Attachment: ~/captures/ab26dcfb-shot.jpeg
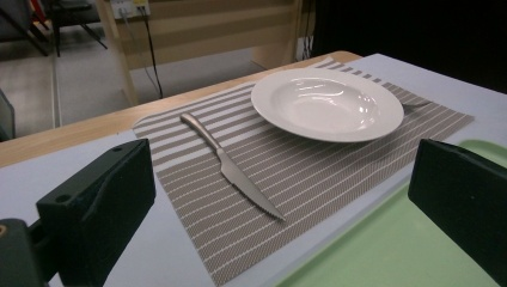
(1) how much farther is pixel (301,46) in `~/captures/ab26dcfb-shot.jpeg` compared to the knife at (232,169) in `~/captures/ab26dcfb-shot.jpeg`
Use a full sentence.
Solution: Relative to the knife at (232,169) in `~/captures/ab26dcfb-shot.jpeg`, pixel (301,46) in `~/captures/ab26dcfb-shot.jpeg` is further back by 67.5 inches.
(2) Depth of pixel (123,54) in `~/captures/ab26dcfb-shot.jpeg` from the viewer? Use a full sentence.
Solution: The estimated depth of pixel (123,54) in `~/captures/ab26dcfb-shot.jpeg` from the camera is 53.5 inches.
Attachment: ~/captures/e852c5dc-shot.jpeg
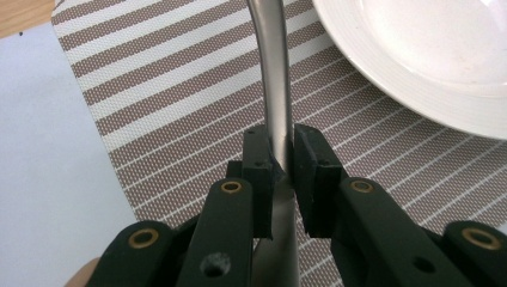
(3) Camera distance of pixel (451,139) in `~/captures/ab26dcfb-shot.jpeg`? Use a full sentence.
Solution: Seen from the camera, pixel (451,139) in `~/captures/ab26dcfb-shot.jpeg` lies at a depth of 14.1 inches.
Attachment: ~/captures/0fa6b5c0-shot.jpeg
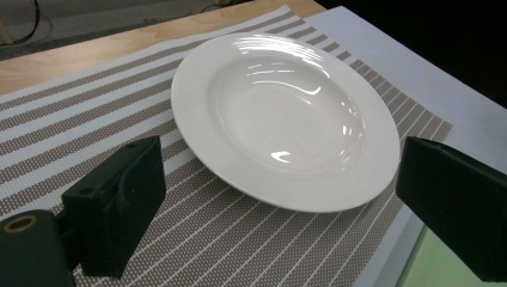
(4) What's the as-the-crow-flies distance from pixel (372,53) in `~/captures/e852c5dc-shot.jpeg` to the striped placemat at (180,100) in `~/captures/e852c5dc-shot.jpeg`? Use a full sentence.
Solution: The direct distance between pixel (372,53) in `~/captures/e852c5dc-shot.jpeg` and the striped placemat at (180,100) in `~/captures/e852c5dc-shot.jpeg` works out to 4.7 inches.
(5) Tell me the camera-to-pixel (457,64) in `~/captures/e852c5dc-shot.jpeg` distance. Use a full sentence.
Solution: Pixel (457,64) in `~/captures/e852c5dc-shot.jpeg` appears at a camera distance of 7.1 inches.
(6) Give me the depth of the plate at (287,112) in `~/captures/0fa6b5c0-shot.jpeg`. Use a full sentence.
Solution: The camera is separated from the plate at (287,112) in `~/captures/0fa6b5c0-shot.jpeg` by 10.6 inches.
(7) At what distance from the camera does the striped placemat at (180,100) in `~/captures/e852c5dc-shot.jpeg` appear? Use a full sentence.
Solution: Seen from the camera, the striped placemat at (180,100) in `~/captures/e852c5dc-shot.jpeg` lies at a depth of 6.6 inches.
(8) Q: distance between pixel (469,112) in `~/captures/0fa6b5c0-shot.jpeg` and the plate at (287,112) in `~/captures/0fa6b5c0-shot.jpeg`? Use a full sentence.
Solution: A straight line from pixel (469,112) in `~/captures/0fa6b5c0-shot.jpeg` to the plate at (287,112) in `~/captures/0fa6b5c0-shot.jpeg` would be 11.5 inches long.
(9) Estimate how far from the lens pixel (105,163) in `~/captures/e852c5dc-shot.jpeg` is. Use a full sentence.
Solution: From where the picture was taken, pixel (105,163) in `~/captures/e852c5dc-shot.jpeg` is about 6.1 inches away.
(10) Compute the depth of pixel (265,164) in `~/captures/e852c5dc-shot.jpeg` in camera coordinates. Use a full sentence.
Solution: Relative to the camera, pixel (265,164) in `~/captures/e852c5dc-shot.jpeg` sits at a depth of 3.0 inches.
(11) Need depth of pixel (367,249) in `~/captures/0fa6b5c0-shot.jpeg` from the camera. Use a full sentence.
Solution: The camera is separated from pixel (367,249) in `~/captures/0fa6b5c0-shot.jpeg` by 8.1 inches.
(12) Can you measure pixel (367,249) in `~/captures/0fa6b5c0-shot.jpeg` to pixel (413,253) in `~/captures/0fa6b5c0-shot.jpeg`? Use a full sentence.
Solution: Pixel (367,249) in `~/captures/0fa6b5c0-shot.jpeg` and pixel (413,253) in `~/captures/0fa6b5c0-shot.jpeg` are 1.5 inches apart.
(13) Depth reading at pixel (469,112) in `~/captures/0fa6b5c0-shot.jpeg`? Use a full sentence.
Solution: The camera is separated from pixel (469,112) in `~/captures/0fa6b5c0-shot.jpeg` by 14.5 inches.
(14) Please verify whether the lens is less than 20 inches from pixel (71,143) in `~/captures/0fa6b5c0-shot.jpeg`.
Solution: yes
